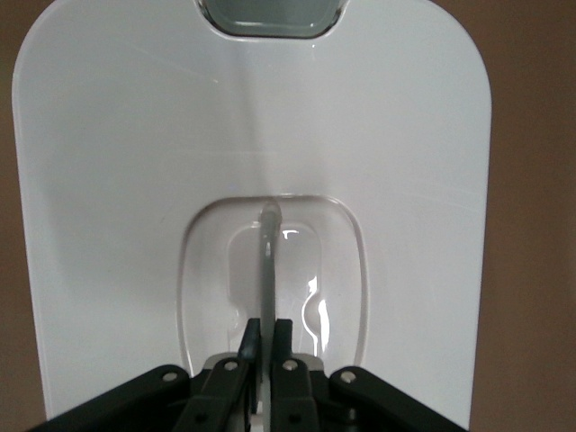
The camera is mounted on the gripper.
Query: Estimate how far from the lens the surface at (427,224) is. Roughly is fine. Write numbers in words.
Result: twenty centimetres
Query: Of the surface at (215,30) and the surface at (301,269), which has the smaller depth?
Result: the surface at (215,30)
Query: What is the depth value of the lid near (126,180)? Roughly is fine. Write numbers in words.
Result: seventeen centimetres
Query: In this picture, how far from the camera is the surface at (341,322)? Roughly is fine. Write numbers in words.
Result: twenty centimetres
